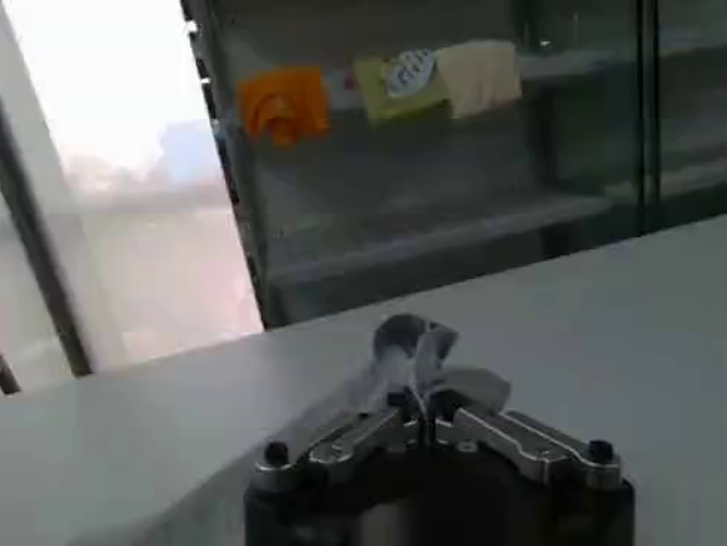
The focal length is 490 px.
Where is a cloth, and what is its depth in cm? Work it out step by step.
Location: (478, 70)
Endpoints: (472, 41), (488, 110)
Span in the image = √((488 − 472)² + (110 − 41)²) = 71 px
Actual span ≈ 15.8 cm
Distance = focal length × actual span / span in the image = 490 × 15.8 / 71 = 109.0 cm
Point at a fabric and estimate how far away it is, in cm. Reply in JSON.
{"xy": [386, 107], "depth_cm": 106.7}
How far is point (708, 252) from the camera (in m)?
0.608
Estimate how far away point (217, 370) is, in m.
0.525
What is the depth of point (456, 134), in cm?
151.6
